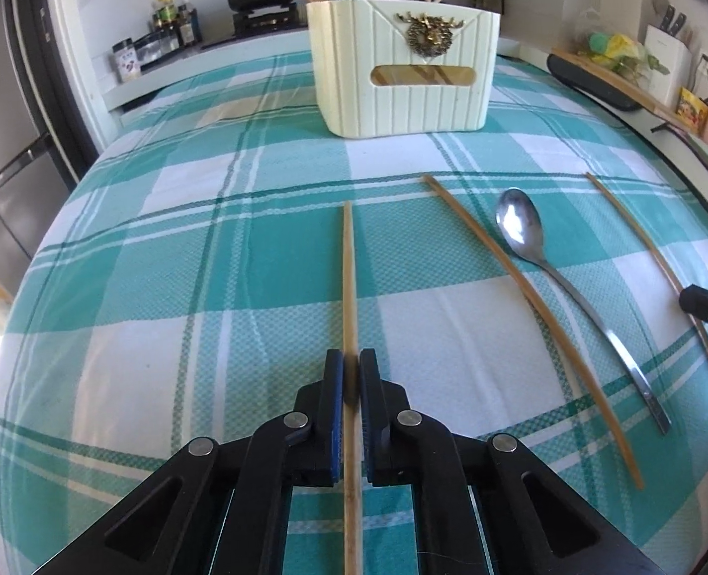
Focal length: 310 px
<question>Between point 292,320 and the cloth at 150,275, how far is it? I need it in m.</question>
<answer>I get 0.103 m.</answer>
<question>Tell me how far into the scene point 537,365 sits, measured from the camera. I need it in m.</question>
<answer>Approximately 0.121 m.</answer>
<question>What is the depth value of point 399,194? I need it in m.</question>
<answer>About 0.196 m from the camera.</answer>
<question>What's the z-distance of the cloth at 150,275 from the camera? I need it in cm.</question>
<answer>The depth is 16.3 cm.</answer>
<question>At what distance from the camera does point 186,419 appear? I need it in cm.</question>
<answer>Somewhere near 11.3 cm.</answer>
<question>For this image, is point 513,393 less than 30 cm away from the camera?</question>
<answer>yes</answer>
